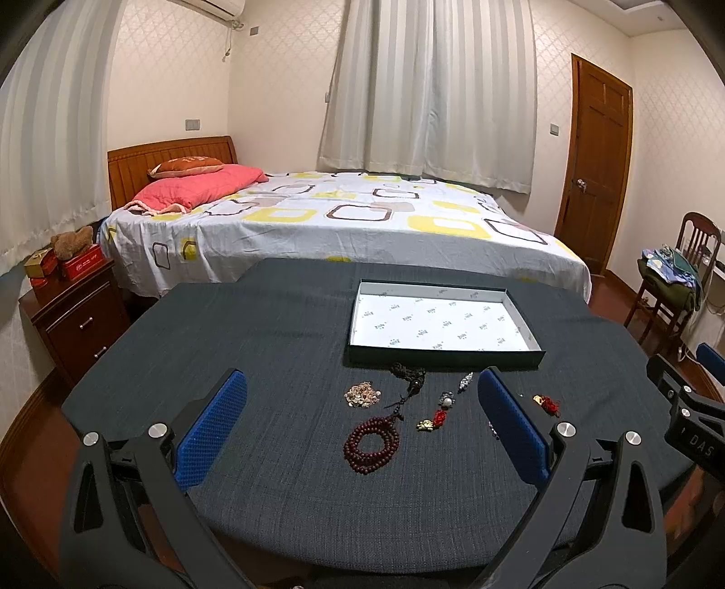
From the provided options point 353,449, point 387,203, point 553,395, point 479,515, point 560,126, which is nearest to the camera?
point 479,515

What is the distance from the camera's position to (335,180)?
1699 mm

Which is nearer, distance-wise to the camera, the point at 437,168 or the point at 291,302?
the point at 291,302

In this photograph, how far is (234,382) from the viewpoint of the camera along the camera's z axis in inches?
3.86

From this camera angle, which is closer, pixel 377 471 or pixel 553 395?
pixel 377 471

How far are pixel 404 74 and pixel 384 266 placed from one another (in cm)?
171.8

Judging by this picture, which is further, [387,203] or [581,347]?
[387,203]

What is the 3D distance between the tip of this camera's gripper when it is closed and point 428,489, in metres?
0.22

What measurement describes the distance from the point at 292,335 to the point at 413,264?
438 mm

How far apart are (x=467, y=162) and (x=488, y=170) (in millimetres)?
168

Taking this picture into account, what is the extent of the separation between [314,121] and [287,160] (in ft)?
1.28

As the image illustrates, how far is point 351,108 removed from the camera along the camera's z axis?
1.74 m

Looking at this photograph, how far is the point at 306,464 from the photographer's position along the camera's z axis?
26.3 centimetres

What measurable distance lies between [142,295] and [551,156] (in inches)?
112.20

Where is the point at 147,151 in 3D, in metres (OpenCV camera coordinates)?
(-1.265, -0.828, 1.117)

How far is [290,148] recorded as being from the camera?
1992 mm

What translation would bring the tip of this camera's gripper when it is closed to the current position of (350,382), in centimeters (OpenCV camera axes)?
(-1.6, 9.1, 24.6)

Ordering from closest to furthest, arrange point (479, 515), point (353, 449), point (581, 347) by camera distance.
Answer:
point (479, 515) → point (353, 449) → point (581, 347)

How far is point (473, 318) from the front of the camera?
0.52m

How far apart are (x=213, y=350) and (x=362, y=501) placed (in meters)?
0.33

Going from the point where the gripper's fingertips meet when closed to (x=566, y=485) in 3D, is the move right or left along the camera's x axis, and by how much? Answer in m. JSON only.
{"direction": "right", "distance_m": 0.050}

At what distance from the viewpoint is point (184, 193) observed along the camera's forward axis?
41.52 inches

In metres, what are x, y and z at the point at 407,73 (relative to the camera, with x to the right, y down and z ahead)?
(0.321, -1.584, 1.549)

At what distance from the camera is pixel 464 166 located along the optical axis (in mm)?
1806

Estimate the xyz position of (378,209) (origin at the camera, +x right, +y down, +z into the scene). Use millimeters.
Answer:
(56, -306, 999)

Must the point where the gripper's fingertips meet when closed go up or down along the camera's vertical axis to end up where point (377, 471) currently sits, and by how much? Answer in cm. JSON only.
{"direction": "down", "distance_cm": 16.1}

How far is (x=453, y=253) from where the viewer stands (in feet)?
2.47
